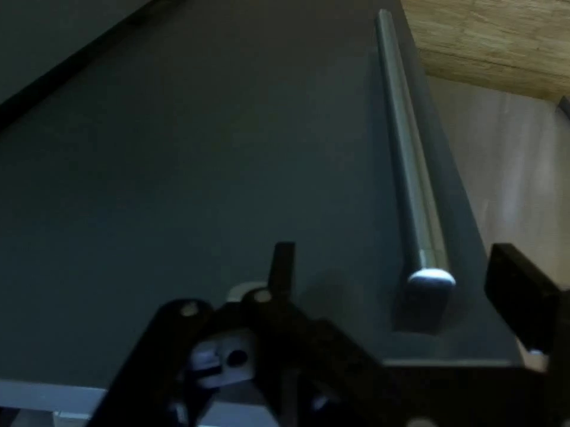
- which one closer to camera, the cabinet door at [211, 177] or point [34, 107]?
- The cabinet door at [211, 177].
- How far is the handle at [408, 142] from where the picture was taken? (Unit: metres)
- 0.218 m.
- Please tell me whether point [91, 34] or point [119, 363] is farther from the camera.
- Point [91, 34].
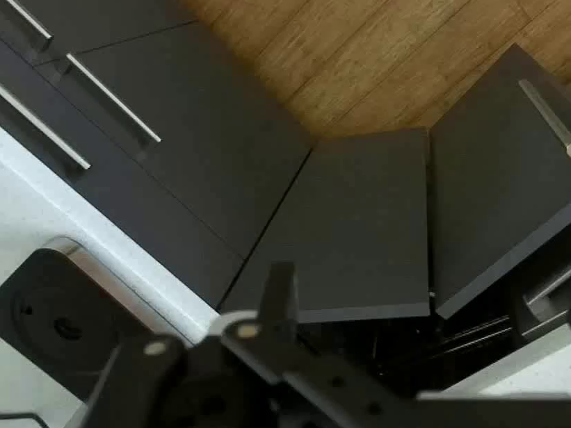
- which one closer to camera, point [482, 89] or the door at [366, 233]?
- The door at [366, 233].
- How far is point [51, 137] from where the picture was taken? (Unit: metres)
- 0.672 m.
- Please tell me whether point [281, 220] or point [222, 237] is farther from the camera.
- Point [281, 220].
